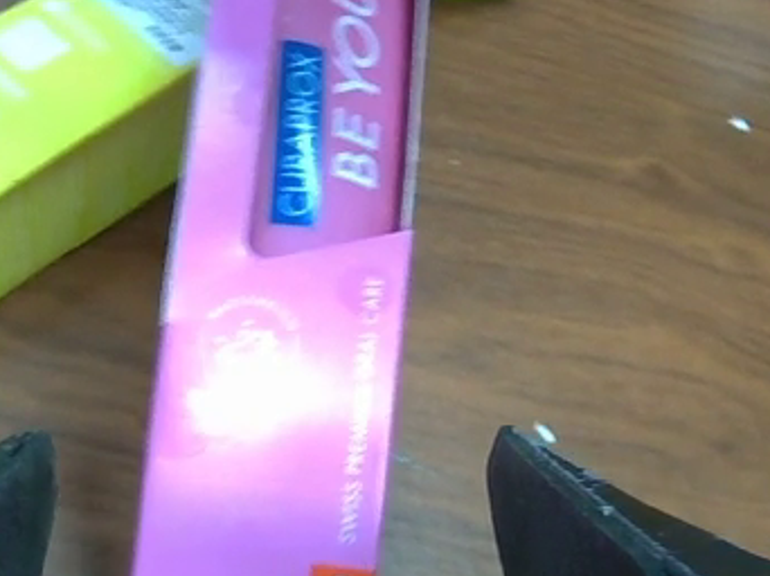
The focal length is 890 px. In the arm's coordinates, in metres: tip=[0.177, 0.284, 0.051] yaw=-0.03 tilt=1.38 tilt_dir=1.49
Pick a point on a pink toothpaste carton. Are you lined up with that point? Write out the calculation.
Pink toothpaste carton: pixel (282, 340)
Where the gripper would land if lowered straight down: (268, 455)
Error right in the image ≈ -0.003 m
Error up in the image ≈ 0.010 m
Image right, in the arm's axes = (cos(yaw), sin(yaw)) = (cos(-0.03), sin(-0.03)) = (1.000, -0.030)
Image up, in the arm's axes = (-sin(yaw), cos(yaw)) = (0.030, 1.000)
Move = error right × image right + error up × image up = -0.003 × (1.000, -0.030) + 0.010 × (0.030, 1.000) = (-0.003, 0.010) m
New position = tip + move = (0.177, 0.284) + (-0.003, 0.010) = (0.174, 0.294) m
Length of the move = √((-0.003)² + 0.010²) = 0.010 m
Lined up (within 0.02 m)? 0.010 < 0.02, so yes
